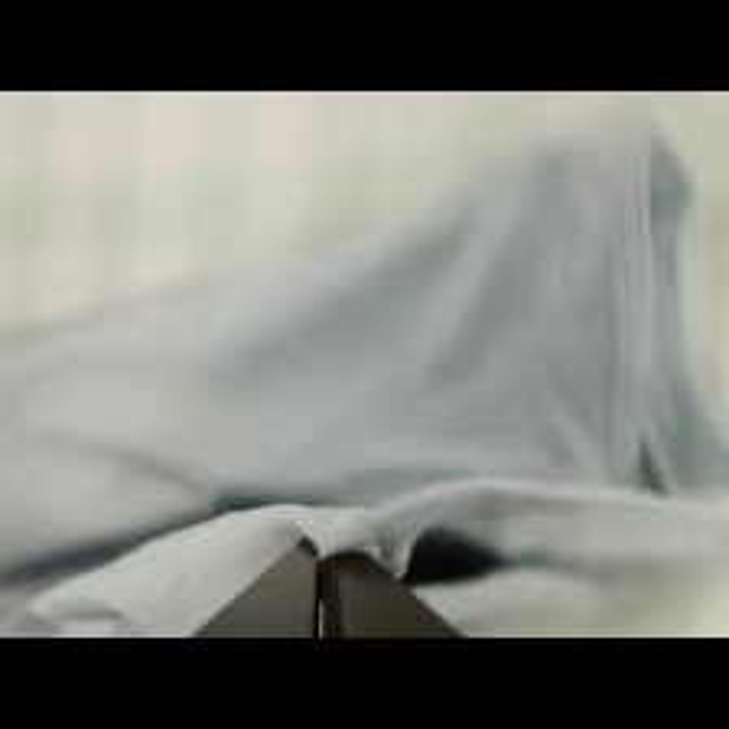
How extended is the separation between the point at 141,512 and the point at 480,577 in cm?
17.6

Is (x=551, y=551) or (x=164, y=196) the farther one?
(x=164, y=196)

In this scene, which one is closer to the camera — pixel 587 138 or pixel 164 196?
pixel 587 138

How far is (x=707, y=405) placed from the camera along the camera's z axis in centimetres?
28.8

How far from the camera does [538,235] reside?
32.1cm

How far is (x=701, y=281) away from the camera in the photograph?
0.29 m

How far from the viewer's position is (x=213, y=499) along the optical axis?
0.38 meters

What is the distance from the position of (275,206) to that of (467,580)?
0.21 meters

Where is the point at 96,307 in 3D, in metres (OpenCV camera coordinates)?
(-0.133, -0.059, 0.451)

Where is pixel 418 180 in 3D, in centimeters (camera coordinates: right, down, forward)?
(4.7, -10.4, 34.7)

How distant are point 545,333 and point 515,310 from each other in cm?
1.6

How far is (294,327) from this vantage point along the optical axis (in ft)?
1.21

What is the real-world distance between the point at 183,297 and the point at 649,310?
238 millimetres

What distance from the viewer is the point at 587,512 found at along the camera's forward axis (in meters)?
0.30

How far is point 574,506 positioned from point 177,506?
0.20m

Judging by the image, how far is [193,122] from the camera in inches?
16.28

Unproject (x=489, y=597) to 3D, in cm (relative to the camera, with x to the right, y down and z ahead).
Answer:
(7.5, 8.3, 32.3)

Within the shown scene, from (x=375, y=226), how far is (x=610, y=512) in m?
0.17

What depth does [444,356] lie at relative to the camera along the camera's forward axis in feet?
1.11

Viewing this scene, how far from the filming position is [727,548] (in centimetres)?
28.3
